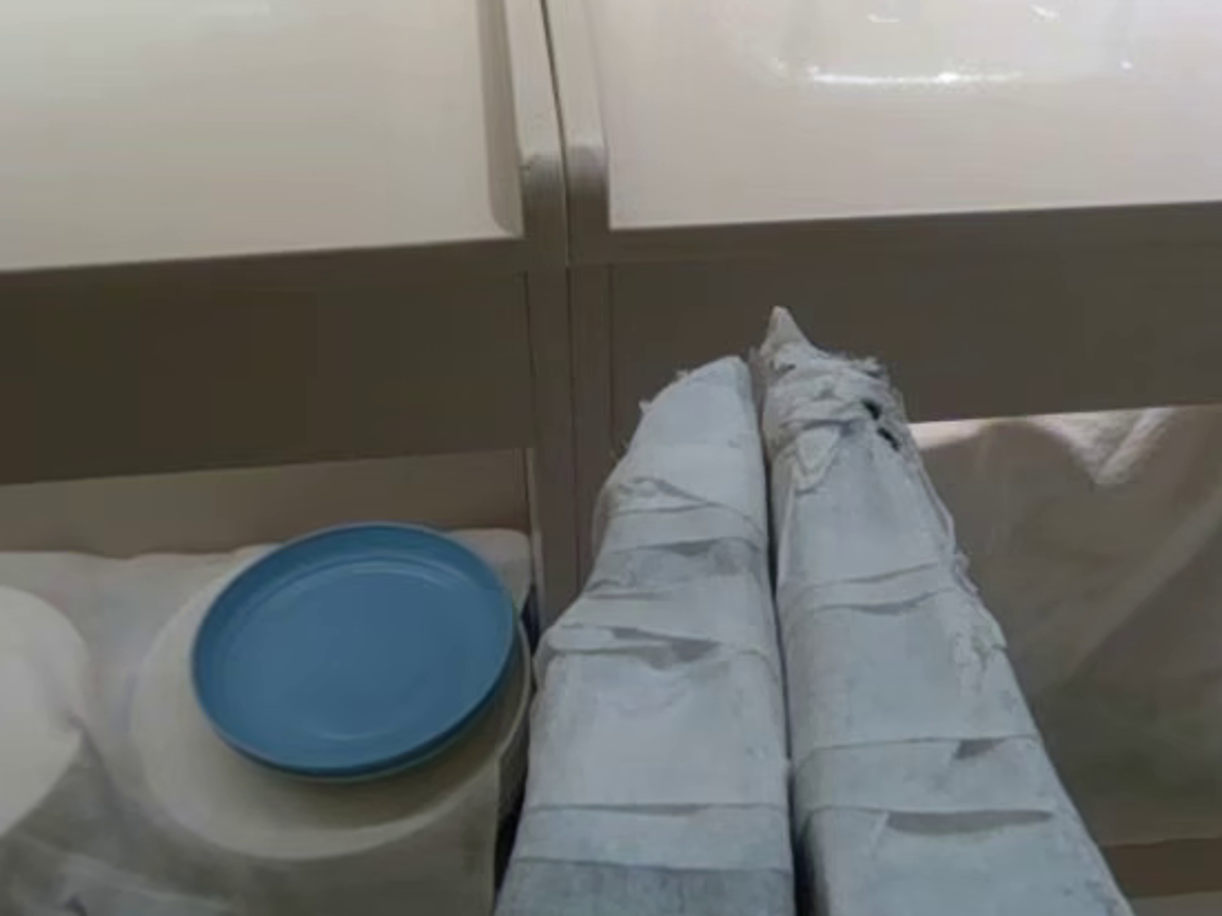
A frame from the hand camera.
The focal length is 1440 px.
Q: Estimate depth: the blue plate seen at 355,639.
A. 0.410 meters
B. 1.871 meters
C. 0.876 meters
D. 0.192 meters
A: C. 0.876 meters
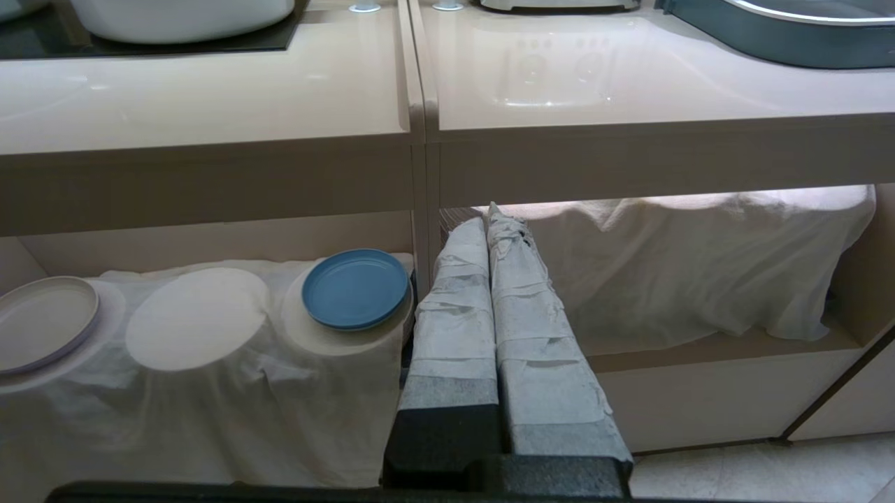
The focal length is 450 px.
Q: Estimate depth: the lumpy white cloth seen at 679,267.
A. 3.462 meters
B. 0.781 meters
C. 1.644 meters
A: B. 0.781 meters
